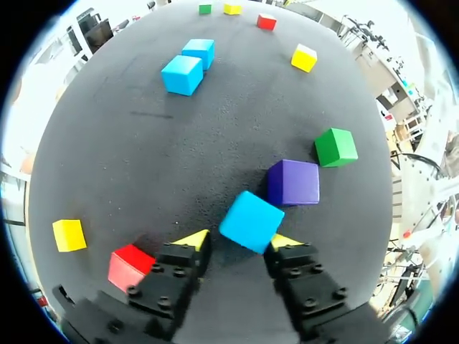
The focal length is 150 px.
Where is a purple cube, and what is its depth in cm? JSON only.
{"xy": [294, 183], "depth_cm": 9.5}
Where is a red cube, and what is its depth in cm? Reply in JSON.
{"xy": [130, 267], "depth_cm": 6.7}
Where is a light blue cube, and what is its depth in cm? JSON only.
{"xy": [251, 221], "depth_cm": 8.4}
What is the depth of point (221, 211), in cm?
11.4
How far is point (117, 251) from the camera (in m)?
0.073
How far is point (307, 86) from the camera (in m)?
0.160
